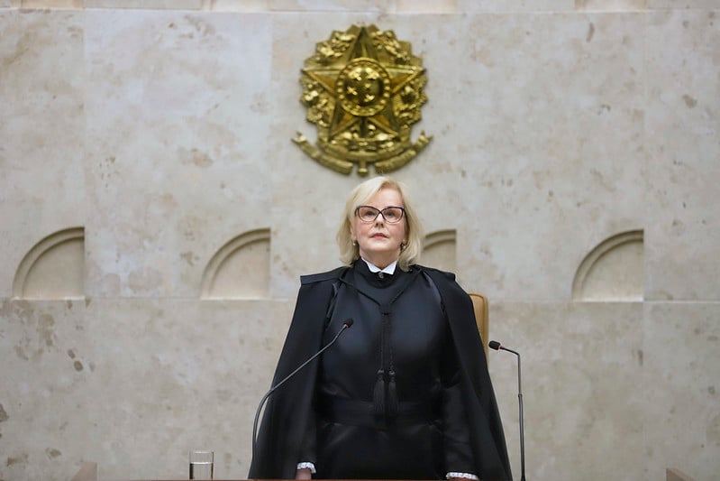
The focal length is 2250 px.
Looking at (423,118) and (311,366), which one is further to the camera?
(423,118)

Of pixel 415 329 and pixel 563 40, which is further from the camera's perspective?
pixel 563 40

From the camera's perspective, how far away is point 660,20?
32.6 ft

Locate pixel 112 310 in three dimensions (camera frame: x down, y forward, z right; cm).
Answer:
(31, 1005, -111)

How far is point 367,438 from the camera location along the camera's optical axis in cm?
674

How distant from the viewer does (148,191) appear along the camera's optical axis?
10.1 meters

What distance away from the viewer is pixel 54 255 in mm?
10242

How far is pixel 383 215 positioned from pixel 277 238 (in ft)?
10.4

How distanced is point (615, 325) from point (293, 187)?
5.13 feet

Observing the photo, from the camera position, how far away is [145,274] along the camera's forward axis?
33.0ft

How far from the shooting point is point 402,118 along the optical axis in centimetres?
1003

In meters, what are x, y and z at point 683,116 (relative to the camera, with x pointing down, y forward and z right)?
(-0.55, 9.95, 1.43)

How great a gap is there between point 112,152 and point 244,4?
0.90 meters

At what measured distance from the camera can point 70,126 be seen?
396 inches

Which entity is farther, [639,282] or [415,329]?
[639,282]

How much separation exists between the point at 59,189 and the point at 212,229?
71 centimetres

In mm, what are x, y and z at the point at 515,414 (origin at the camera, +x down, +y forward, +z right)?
(782, 10125, 701)

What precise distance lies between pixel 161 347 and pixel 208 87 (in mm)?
1184

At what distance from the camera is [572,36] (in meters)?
9.98

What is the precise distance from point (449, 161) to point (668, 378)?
4.50 ft

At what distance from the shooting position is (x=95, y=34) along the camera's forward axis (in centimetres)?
1001
